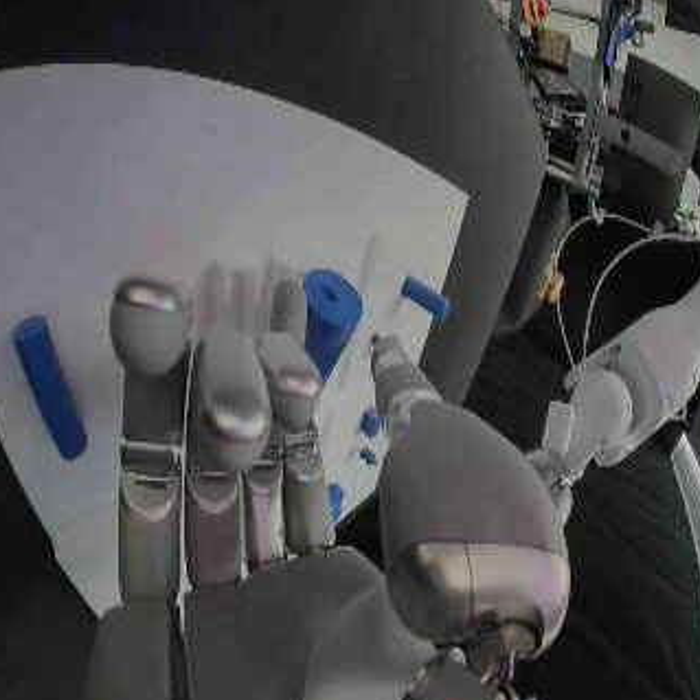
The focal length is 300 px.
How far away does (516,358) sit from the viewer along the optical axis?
7.520 ft

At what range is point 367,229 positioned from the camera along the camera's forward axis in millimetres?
197

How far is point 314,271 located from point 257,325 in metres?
0.04

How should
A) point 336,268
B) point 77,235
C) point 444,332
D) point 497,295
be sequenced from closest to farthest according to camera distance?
point 77,235 < point 336,268 < point 444,332 < point 497,295

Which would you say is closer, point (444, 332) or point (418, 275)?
point (418, 275)

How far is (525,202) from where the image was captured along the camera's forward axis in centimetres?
50.7

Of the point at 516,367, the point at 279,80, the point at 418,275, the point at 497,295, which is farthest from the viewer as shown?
the point at 516,367

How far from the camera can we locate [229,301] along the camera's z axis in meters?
0.14

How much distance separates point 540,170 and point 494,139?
338mm

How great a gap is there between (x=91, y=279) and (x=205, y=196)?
2.17 inches

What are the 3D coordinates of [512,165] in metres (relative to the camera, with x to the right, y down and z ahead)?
(0.245, -0.225, 0.381)

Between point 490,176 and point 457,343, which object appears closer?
point 490,176

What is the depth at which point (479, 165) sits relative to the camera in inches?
11.83

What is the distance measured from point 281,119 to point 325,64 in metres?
0.04

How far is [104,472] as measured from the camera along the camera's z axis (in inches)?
4.56

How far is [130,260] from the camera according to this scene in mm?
97

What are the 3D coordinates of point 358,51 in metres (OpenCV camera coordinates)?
(0.007, -0.138, 0.139)

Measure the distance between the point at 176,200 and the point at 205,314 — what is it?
4.7cm

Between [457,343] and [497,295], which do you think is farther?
[497,295]

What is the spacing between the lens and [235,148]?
0.372ft

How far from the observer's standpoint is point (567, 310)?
2435 millimetres

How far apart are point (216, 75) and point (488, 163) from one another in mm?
324

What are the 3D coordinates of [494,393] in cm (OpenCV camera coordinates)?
(94.6, 21.6, 179.1)
